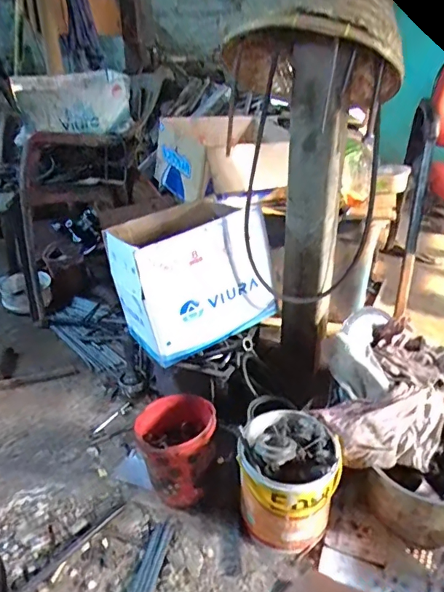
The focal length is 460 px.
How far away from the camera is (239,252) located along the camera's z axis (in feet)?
3.422

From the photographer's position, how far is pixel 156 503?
0.948m

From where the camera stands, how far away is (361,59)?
3.184ft

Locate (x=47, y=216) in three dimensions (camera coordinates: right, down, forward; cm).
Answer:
(-75.3, -34.4, 200.7)

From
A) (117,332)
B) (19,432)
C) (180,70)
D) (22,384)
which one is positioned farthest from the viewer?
(180,70)

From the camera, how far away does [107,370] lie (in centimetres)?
132.0

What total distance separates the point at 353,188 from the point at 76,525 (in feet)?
3.505

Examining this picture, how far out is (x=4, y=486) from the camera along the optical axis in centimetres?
100.1

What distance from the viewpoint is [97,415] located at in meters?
1.167

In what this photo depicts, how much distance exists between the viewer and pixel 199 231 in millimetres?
973

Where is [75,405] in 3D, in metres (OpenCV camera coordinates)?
(-0.381, 0.285, 1.208)

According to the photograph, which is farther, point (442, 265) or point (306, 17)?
point (442, 265)

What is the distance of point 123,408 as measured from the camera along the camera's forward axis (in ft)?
3.853

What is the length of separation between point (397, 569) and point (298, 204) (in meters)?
0.733

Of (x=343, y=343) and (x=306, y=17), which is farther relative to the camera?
(x=343, y=343)

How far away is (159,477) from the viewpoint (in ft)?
2.985

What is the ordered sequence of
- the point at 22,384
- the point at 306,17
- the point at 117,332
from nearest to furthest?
1. the point at 306,17
2. the point at 22,384
3. the point at 117,332

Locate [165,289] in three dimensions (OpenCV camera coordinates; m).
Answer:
(-0.121, -0.013, 0.996)

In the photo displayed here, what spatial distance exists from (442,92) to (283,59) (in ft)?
2.682

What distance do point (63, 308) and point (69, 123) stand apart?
59.4 cm

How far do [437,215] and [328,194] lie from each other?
1.426 meters

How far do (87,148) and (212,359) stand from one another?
0.726m

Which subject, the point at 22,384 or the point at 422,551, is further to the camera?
the point at 22,384
